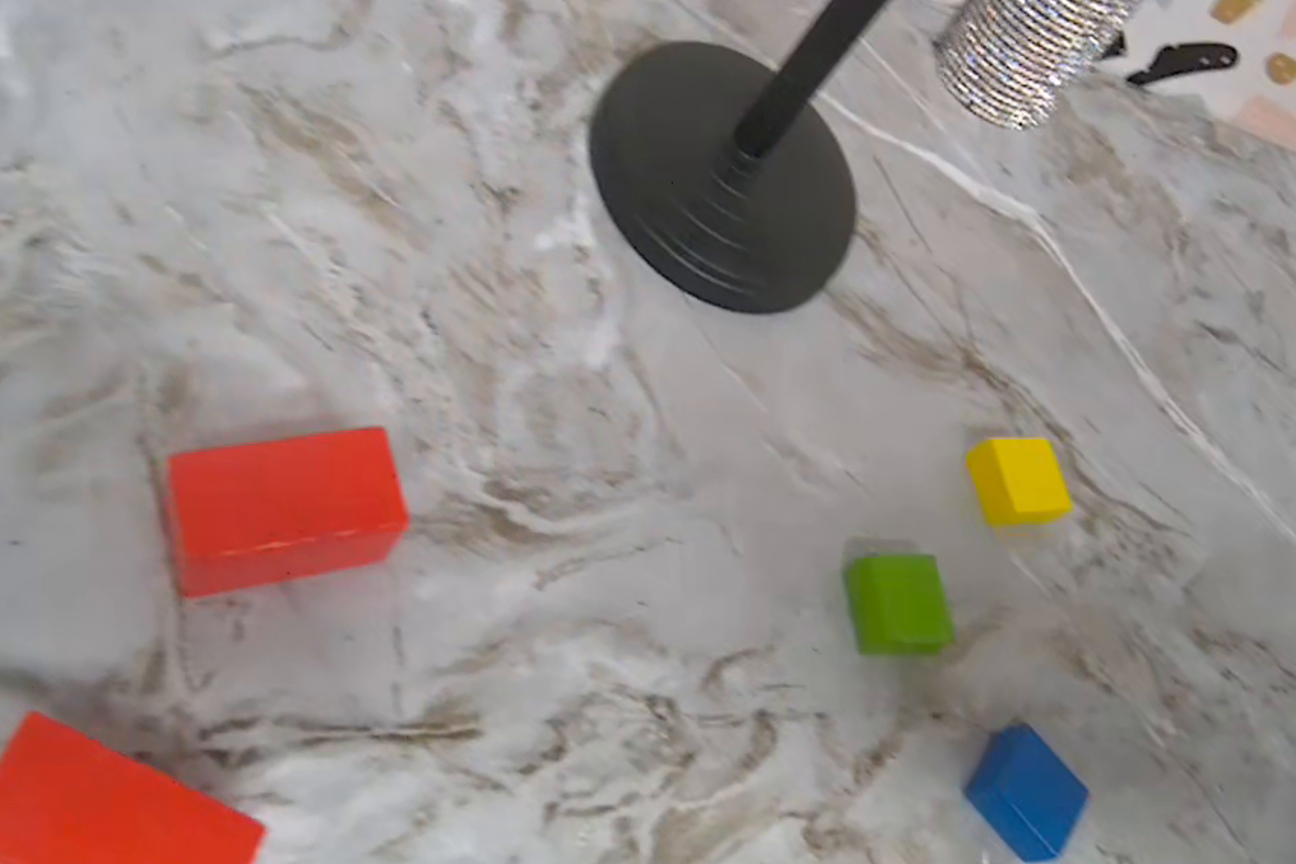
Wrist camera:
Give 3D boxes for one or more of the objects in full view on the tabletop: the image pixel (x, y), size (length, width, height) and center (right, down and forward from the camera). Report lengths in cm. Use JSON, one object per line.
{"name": "red rectangular block", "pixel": [246, 516], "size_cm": [6.0, 3.2, 2.9], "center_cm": [-10.1, 2.3, 27.4]}
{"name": "blue block", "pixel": [1020, 787], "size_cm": [3.4, 2.9, 1.5], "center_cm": [12.2, 11.6, 35.9]}
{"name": "green cube", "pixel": [899, 607], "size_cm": [3.0, 2.9, 1.6], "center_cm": [8.4, 5.8, 36.8]}

